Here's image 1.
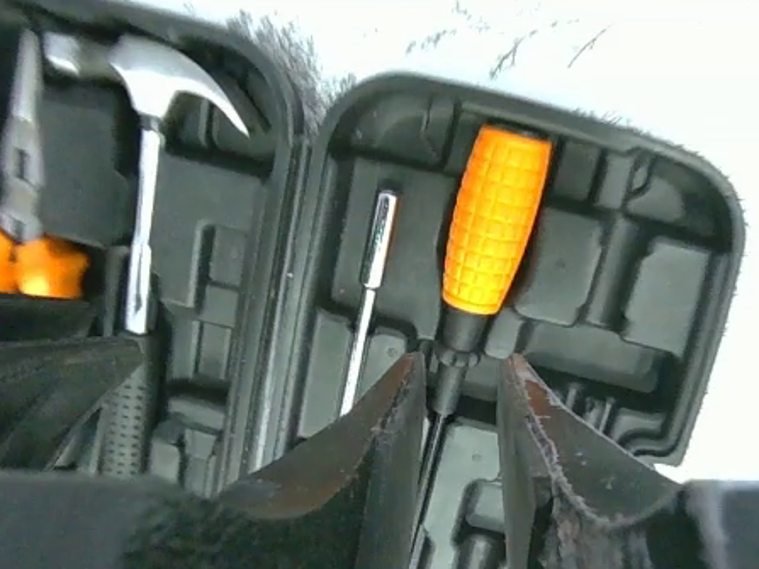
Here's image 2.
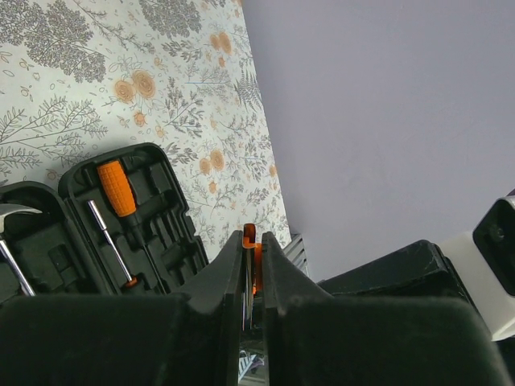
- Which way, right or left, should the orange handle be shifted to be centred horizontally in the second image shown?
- right
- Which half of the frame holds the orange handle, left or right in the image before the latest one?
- right
